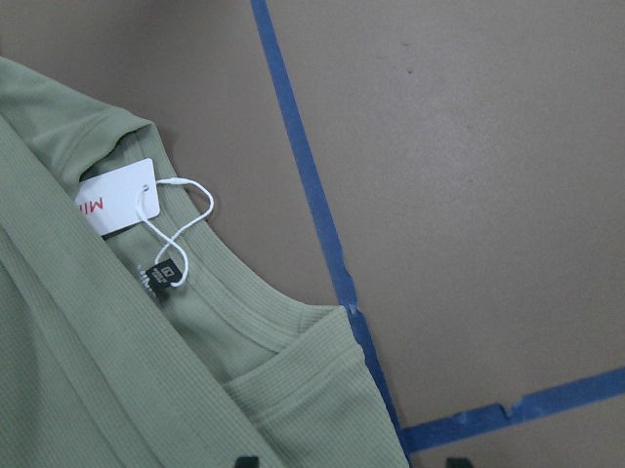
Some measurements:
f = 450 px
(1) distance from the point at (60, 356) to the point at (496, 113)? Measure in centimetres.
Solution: 26cm
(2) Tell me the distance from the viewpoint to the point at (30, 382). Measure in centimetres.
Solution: 23cm
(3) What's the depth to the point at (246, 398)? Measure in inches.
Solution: 8in
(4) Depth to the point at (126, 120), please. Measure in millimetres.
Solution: 274mm
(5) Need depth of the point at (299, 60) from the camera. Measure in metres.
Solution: 0.28m
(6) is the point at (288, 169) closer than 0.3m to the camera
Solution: Yes
